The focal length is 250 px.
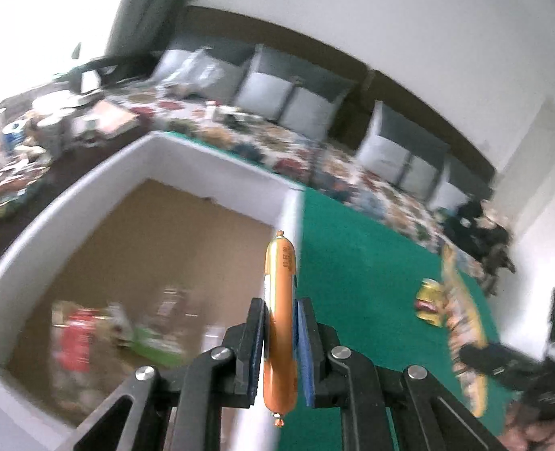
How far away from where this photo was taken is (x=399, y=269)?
0.60 meters

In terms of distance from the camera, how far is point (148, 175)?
1.514 feet

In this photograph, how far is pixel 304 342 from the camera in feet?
0.28

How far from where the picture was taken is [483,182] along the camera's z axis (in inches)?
52.89

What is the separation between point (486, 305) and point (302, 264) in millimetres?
856

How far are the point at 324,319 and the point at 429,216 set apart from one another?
128.8 cm

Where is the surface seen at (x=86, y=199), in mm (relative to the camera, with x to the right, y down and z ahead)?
(-272, -41, 274)

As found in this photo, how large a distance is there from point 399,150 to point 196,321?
141.5cm

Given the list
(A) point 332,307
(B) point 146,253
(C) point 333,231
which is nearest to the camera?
(B) point 146,253

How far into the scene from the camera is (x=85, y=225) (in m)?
0.29

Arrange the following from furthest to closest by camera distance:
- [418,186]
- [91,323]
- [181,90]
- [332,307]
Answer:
[418,186], [181,90], [332,307], [91,323]

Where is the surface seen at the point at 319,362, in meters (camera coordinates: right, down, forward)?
(0.013, 0.044, 0.071)

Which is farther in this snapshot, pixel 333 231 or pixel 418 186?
pixel 418 186

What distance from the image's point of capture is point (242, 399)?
6.1 cm

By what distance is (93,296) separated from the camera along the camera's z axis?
0.25 metres

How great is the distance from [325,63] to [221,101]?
25.61 inches

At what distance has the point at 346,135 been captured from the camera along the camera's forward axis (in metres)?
1.42

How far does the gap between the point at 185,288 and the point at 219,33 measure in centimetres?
151.7

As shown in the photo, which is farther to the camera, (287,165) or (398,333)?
(287,165)

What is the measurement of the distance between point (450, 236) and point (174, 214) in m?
1.44

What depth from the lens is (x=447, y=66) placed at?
1.09 meters

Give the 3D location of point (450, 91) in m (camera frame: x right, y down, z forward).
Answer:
(1.154, -0.932, 1.187)

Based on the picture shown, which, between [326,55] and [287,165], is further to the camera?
[326,55]
